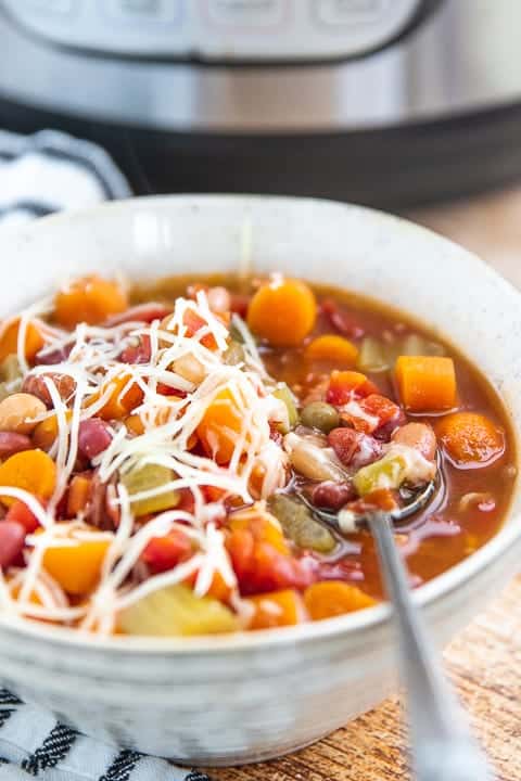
Q1. open gripper how much for the green bean at (301, 524), in m? No need to be exact. Tell me briefly.
A1. Around 0.01 m across.

Q2. Tell me how far into the scene the carrot slice at (220, 427) sits, measured from the camera. Report lengths in m. No need to be exact. Answer in a sentence.
A2. I'd estimate 0.43 m.

Q3. How long is the celery piece at (176, 614), measured along its longest visible side, in m? No need to be exact. Tell me briefly.
A3. 0.03 m end to end.

Q4. Distance of the diced tomato at (265, 565) relative to the green bean at (301, 524), in m? No need to be exact. Tell me briefly.
A4. 0.03 m or so.

Q5. Work out how long the diced tomato at (265, 565) is. Report lengths in m. No need to be exact. Tell me briefly.
A5. close to 0.02 m

